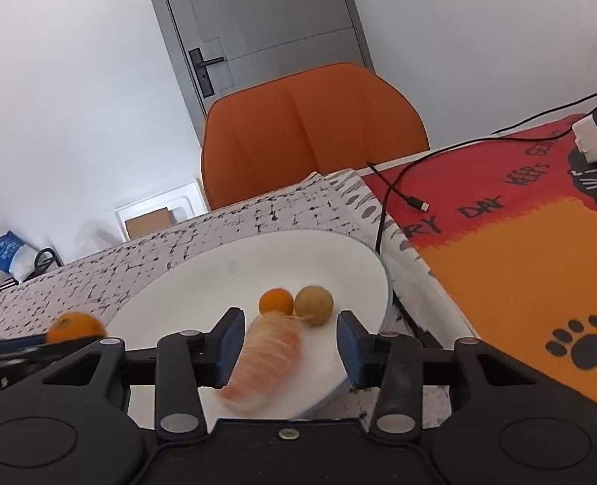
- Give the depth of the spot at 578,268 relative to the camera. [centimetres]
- 21.4 cm.
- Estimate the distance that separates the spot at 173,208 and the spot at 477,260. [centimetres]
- About 165.5 cm, straight-line.
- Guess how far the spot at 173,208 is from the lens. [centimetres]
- Roughly 173.0 cm from the viewpoint.
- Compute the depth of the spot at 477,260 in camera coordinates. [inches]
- Approximately 10.5 in.
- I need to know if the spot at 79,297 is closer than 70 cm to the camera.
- Yes.
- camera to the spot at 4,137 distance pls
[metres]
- Close to 1.436 m.
